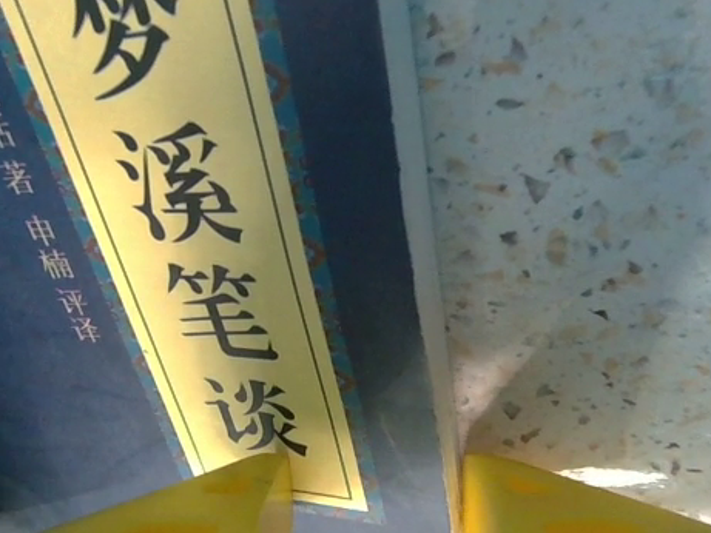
Estimate the camera's range to the surface at (x=381, y=130).
Answer: Approximately 6.2 centimeters.
For this image, determine the depth of the surface at (x=628, y=145).
Answer: Depth: 6.4 centimeters.
Q: distance between the surface at (x=628, y=145) and the surface at (x=261, y=439)?
Answer: About 6.3 centimeters, straight-line.
What's the 3D distance the surface at (x=104, y=19) to the surface at (x=381, y=130)?
Answer: They're about 3.2 centimeters apart.
Between the surface at (x=261, y=439) and the surface at (x=104, y=19), which is at greater depth?
Answer: The surface at (x=261, y=439).
